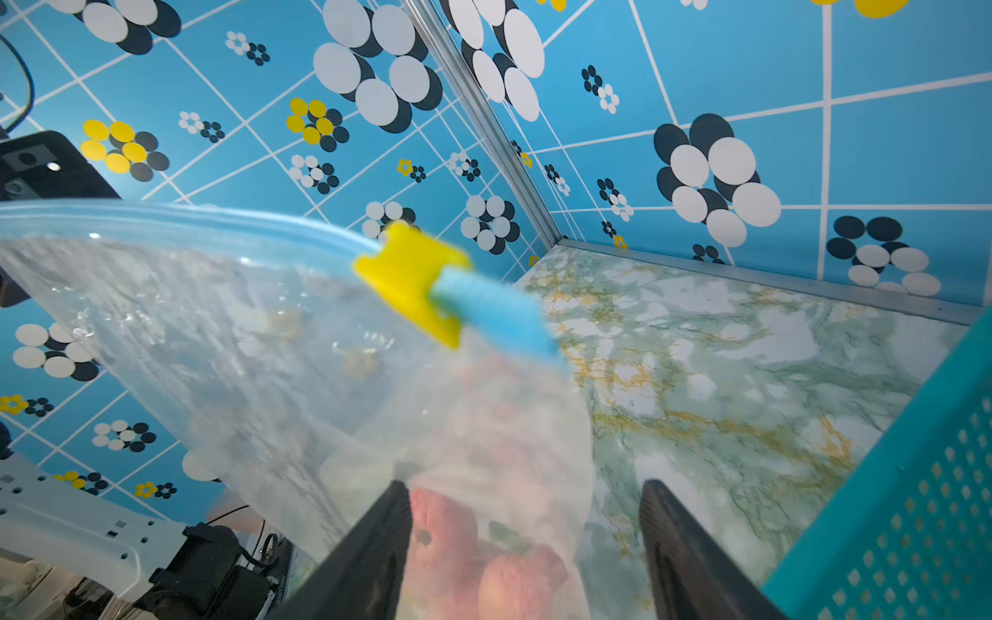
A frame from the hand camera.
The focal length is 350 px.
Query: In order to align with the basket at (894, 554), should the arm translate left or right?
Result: Right
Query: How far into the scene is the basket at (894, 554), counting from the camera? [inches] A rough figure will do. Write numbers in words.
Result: Six inches
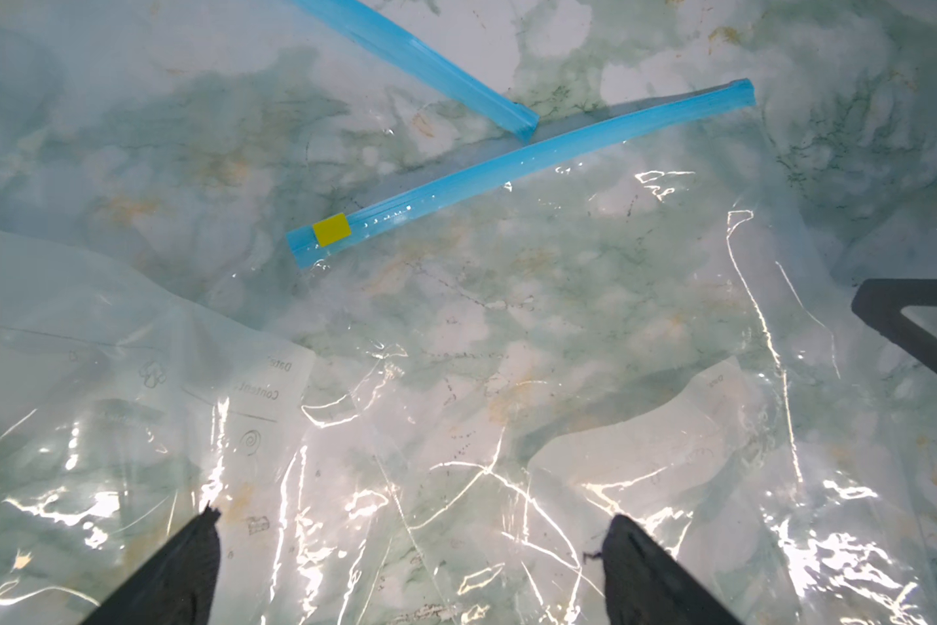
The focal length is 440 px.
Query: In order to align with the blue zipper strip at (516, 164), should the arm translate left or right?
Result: Right
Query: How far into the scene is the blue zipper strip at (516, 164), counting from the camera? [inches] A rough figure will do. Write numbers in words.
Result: Eight inches
